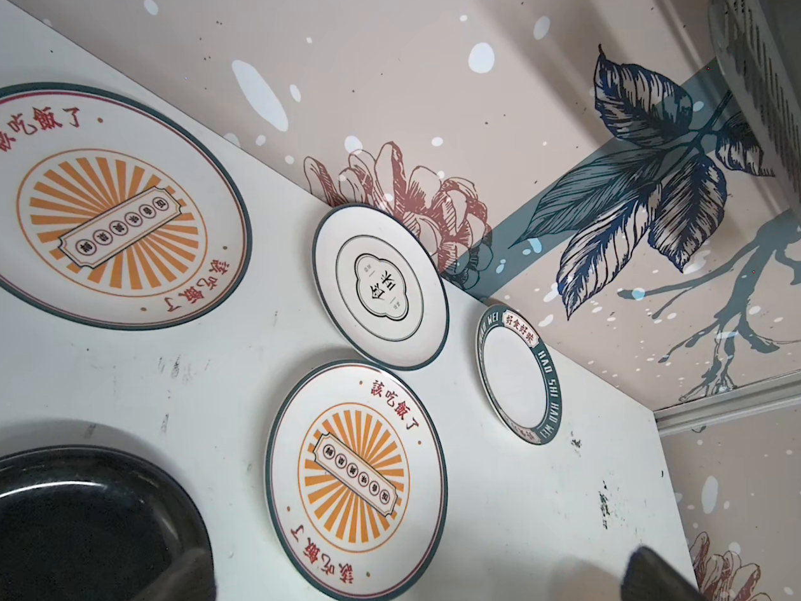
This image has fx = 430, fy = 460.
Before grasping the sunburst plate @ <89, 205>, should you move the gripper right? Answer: No
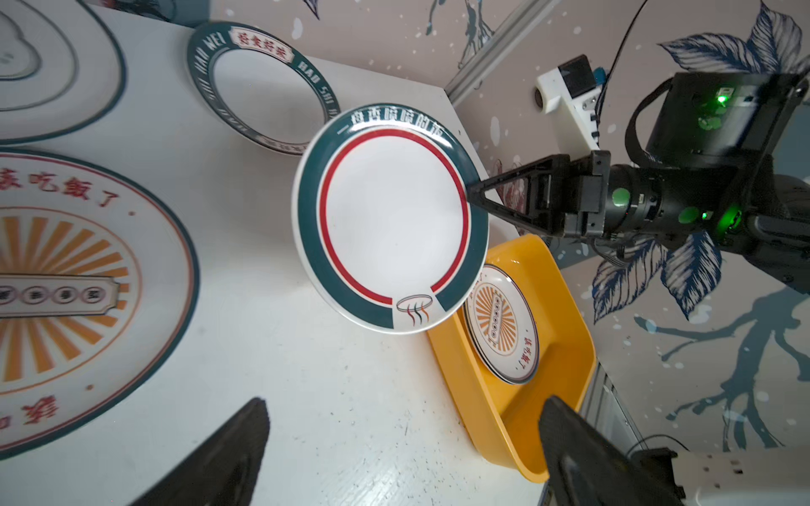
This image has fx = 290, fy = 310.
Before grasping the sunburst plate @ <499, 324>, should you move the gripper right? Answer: Yes
